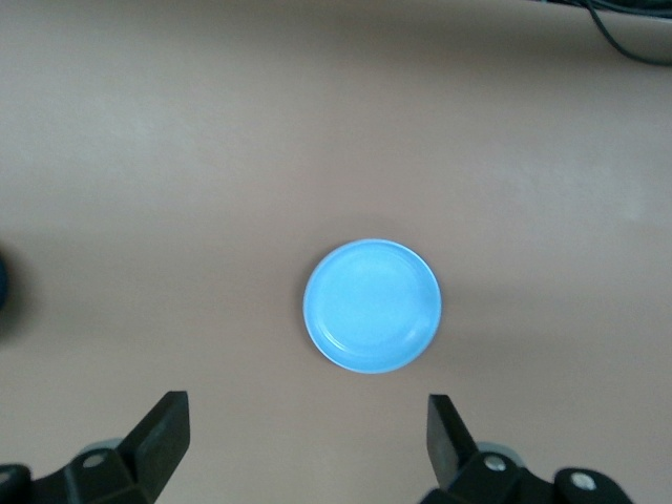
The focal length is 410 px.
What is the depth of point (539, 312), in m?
0.620
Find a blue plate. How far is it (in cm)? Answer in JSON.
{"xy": [372, 299], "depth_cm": 59.8}
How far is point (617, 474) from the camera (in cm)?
66.1
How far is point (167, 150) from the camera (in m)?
0.564
